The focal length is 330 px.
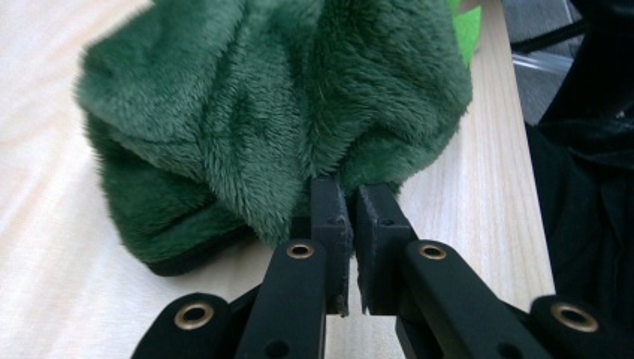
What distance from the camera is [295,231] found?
0.275ft

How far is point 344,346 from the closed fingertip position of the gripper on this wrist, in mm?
55

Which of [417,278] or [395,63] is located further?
[395,63]

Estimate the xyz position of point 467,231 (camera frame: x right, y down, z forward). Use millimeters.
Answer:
(69, 24, 149)

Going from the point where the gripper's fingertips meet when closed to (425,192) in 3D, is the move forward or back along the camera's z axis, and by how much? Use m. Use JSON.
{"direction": "forward", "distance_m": 0.043}

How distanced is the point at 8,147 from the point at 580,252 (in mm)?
352

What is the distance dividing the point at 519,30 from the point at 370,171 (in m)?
1.367

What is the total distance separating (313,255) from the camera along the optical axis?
6.8cm

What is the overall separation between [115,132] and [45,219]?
0.191 feet

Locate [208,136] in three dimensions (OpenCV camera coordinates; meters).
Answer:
(-0.036, -0.014, 0.108)

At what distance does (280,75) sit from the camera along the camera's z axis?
11.4 cm

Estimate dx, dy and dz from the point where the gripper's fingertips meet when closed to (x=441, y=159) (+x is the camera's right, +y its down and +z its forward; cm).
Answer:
(5.5, -1.8, 5.4)

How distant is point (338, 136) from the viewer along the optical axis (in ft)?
0.305

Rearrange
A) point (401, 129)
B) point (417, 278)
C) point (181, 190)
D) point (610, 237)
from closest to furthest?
point (417, 278), point (401, 129), point (181, 190), point (610, 237)

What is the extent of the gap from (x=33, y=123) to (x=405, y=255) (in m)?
0.175

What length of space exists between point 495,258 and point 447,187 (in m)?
0.038

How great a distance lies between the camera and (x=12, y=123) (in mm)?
148

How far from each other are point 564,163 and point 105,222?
32.9 centimetres

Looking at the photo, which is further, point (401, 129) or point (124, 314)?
point (124, 314)

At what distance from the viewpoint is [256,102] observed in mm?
113

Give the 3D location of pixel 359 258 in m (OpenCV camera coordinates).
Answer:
(0.011, 0.021, 0.088)

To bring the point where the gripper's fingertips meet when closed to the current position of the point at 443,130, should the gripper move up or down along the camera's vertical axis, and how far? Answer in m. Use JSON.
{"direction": "up", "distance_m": 0.022}

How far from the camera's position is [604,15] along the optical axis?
0.803ft

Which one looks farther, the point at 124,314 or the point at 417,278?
the point at 124,314

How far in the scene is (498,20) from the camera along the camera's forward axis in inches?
9.08

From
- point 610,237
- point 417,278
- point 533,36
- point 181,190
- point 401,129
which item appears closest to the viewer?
point 417,278

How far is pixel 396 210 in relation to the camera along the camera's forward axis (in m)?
0.082
